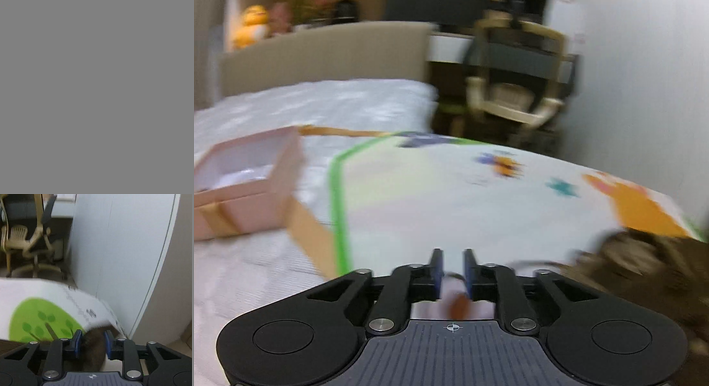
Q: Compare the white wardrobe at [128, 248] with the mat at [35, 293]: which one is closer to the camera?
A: The mat
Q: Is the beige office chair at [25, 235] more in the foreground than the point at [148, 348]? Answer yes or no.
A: No
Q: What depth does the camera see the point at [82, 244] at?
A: 1053 millimetres
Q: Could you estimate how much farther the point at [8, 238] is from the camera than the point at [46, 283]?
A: 653 millimetres
